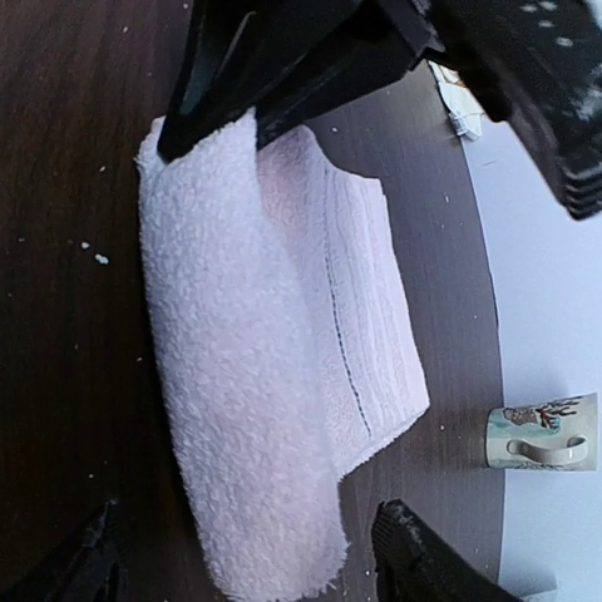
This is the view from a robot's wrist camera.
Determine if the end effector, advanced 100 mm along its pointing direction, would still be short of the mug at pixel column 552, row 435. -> yes
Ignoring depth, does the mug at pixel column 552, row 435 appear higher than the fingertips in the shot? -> Yes.
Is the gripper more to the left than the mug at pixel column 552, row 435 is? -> yes
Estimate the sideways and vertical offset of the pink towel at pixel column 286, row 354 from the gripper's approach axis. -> Move 0.009 m to the right and 0.030 m up.
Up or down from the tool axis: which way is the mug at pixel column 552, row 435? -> To aim directly at the mug at pixel column 552, row 435, the end effector must shift, in its own frame, down.
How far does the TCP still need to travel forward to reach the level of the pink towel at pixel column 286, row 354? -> Looks like 0.032 m.
